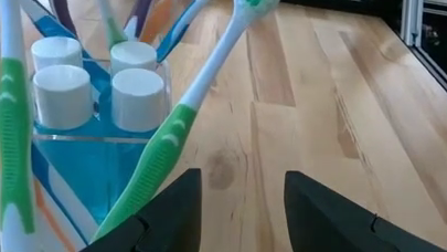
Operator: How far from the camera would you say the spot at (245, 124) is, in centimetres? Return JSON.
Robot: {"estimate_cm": 30.7}
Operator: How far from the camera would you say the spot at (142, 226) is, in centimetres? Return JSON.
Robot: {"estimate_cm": 7.0}
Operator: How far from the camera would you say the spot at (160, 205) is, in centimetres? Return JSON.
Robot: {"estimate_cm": 7.9}
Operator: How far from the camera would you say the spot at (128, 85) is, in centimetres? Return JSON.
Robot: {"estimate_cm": 15.3}
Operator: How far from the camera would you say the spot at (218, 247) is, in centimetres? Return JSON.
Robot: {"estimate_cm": 20.8}
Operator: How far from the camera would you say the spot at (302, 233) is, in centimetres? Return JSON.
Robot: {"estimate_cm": 9.0}
